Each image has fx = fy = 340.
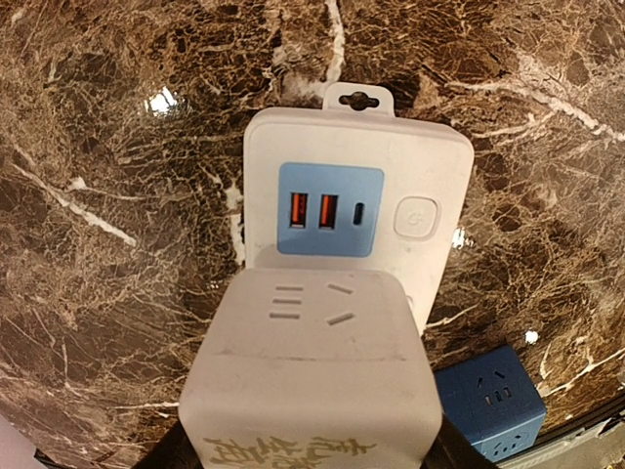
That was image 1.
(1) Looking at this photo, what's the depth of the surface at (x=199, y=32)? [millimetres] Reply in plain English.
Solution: It's 108 millimetres away.
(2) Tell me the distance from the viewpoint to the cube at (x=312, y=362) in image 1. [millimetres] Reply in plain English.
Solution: Its depth is about 68 millimetres.
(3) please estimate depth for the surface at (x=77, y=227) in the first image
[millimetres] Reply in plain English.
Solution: Its depth is about 146 millimetres.
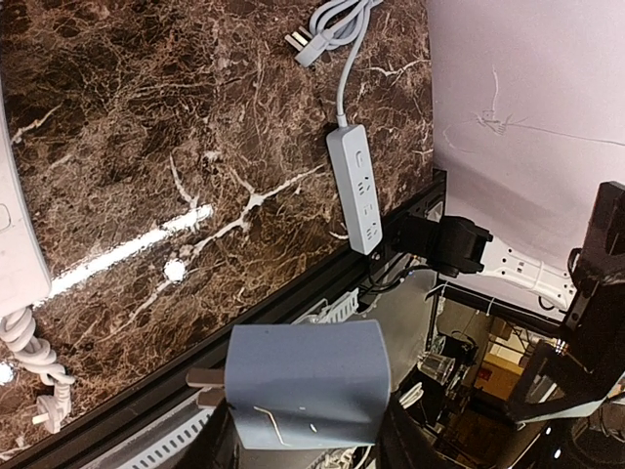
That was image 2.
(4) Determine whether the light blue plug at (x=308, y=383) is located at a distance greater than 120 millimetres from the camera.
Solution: No
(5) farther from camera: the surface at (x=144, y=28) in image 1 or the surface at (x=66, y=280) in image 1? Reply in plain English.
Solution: Probably the surface at (x=66, y=280) in image 1.
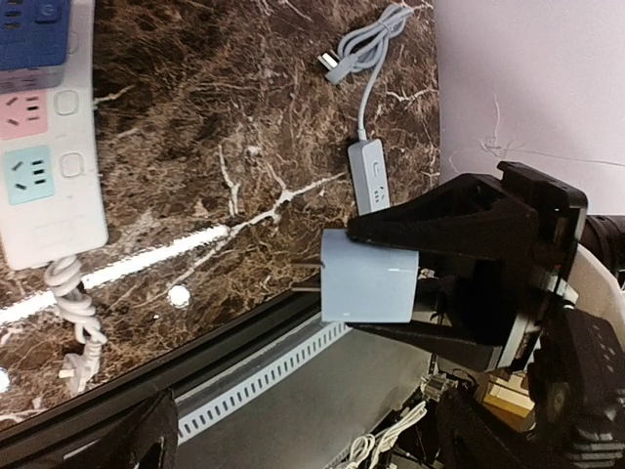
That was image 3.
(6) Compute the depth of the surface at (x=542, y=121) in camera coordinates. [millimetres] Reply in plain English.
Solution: About 513 millimetres from the camera.
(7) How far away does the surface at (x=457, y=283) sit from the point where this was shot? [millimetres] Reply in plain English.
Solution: That's 184 millimetres.
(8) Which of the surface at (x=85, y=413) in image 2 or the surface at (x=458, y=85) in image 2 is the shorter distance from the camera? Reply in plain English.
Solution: That would be the surface at (x=85, y=413) in image 2.
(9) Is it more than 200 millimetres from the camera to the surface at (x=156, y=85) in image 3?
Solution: Yes
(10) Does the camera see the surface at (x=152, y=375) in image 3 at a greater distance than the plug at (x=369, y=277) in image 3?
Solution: Yes
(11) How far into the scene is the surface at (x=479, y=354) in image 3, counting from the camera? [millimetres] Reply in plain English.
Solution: Estimated at 137 millimetres.
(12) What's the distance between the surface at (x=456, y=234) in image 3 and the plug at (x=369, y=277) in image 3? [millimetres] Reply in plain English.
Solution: 41 millimetres
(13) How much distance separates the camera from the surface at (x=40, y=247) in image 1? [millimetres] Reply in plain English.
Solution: Looks like 152 millimetres.
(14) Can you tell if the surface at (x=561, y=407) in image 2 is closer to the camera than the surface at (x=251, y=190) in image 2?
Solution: Yes
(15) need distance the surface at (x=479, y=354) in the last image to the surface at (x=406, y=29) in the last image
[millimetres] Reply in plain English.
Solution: roughly 526 millimetres
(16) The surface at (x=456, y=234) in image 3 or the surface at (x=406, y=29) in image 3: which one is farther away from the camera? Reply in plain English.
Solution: I think the surface at (x=406, y=29) in image 3.
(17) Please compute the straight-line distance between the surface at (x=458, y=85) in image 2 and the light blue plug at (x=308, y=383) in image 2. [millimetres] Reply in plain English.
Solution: Estimated: 657 millimetres.
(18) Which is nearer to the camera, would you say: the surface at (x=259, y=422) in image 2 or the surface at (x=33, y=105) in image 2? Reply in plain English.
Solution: The surface at (x=259, y=422) in image 2 is nearer the lens.
